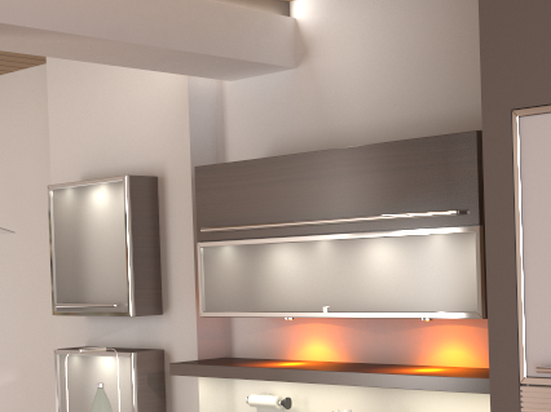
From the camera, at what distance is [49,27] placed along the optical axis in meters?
3.89

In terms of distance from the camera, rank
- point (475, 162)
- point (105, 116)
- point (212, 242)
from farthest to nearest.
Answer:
point (105, 116)
point (212, 242)
point (475, 162)

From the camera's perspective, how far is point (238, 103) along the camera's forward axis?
16.1 ft

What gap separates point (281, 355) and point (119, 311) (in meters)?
0.76

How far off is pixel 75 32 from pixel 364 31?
1.09m

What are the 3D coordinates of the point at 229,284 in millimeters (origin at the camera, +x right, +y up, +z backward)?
(-176, -306, -4466)

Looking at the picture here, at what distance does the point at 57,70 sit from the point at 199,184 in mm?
1373

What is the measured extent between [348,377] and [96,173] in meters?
1.90

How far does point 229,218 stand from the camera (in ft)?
14.6

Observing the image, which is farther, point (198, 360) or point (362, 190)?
point (198, 360)

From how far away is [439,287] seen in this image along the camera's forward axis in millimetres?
3710

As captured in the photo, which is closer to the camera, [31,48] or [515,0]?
[515,0]

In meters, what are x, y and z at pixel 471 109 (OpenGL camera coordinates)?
(0.69, 0.34, -4.01)

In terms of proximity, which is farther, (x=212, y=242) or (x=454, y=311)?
(x=212, y=242)

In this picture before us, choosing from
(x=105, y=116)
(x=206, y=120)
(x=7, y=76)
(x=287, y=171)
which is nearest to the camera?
(x=287, y=171)

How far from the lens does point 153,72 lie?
509cm

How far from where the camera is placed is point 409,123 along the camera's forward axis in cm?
422

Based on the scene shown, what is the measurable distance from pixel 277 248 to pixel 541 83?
4.80 feet

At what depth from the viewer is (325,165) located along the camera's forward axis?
4092mm

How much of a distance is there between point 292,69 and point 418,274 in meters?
1.25

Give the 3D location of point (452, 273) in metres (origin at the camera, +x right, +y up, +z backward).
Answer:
(0.57, -0.22, -3.67)

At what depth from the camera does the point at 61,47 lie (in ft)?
13.7

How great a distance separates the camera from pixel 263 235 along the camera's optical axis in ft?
14.2
